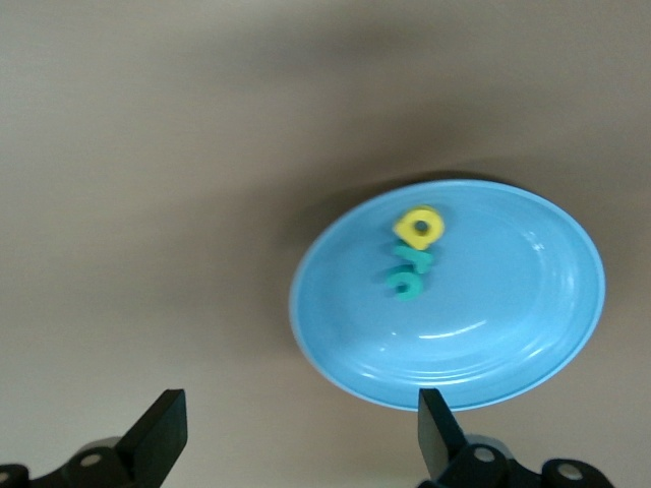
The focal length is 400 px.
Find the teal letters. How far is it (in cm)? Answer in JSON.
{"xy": [412, 260], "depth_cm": 25.5}
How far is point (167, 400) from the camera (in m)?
0.138
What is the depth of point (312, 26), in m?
0.192
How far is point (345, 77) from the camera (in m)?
0.204
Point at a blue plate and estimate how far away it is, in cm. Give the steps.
Position in the image: (509, 295)
Opposite edges: (290, 295), (604, 295)
Size in pixels = 604 - 290 = 314 px
Actual size ≈ 19.2 cm
Distance = focal length · actual size / size in pixels = 400 · 19.2 / 314 = 24.5 cm
